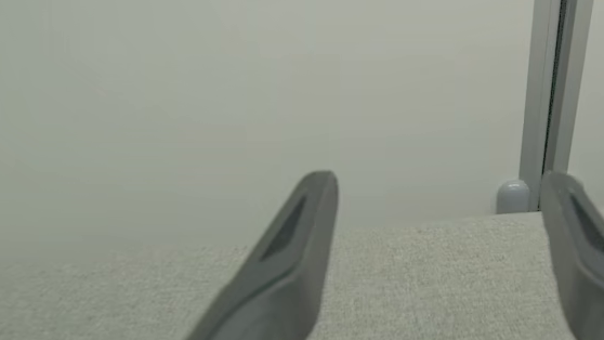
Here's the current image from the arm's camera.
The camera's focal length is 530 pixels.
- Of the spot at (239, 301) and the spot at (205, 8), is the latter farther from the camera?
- Yes
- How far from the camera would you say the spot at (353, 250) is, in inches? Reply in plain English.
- Roughly 12.3in from the viewpoint.
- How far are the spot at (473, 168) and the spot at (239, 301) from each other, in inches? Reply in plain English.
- About 21.8in apart.
